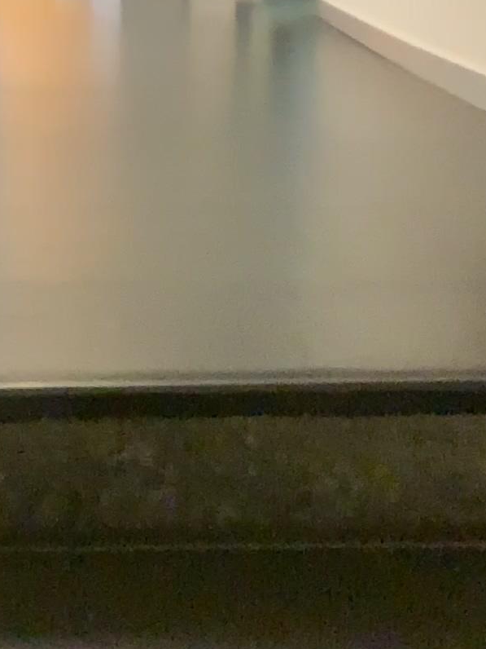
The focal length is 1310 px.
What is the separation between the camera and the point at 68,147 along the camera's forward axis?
249 cm

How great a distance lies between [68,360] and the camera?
1295mm

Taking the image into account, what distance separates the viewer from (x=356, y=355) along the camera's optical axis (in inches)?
52.2

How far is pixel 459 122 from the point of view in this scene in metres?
2.90

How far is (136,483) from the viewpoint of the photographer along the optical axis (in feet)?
4.20

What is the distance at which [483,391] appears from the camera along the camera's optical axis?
1.27 m

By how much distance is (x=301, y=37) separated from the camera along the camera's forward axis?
4.59 metres

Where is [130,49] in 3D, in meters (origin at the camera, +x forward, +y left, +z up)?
(4.07, 0.35, 0.86)

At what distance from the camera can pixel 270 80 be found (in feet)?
11.5

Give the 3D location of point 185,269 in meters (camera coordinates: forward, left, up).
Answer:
(1.66, 0.07, 0.07)

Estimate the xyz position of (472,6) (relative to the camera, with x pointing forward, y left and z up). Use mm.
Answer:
(3141, -546, 759)

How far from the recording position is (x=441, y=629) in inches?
46.0
